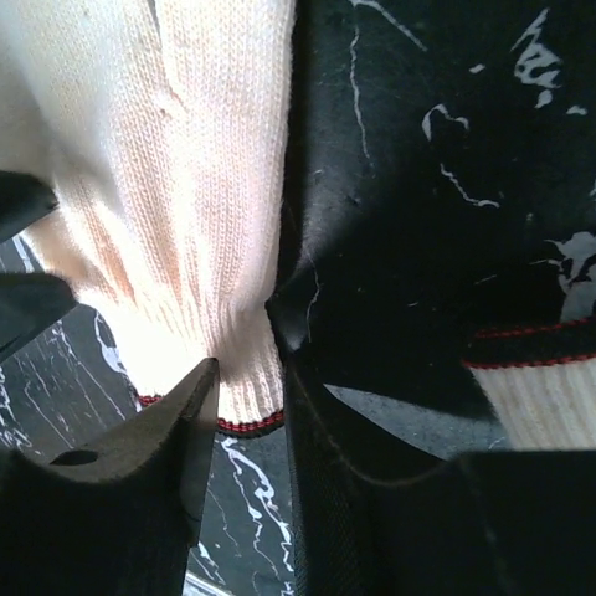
Operator: Before grasping the fabric at (143,106), does the gripper need to go left? Yes or no?
Robot: Yes.
Operator: Given the gripper's current pointing direction, how far ahead of the fingertips is the fabric at (143,106)? A rough figure will do. Reply in plain English.
Robot: The fabric at (143,106) is 30 mm ahead.
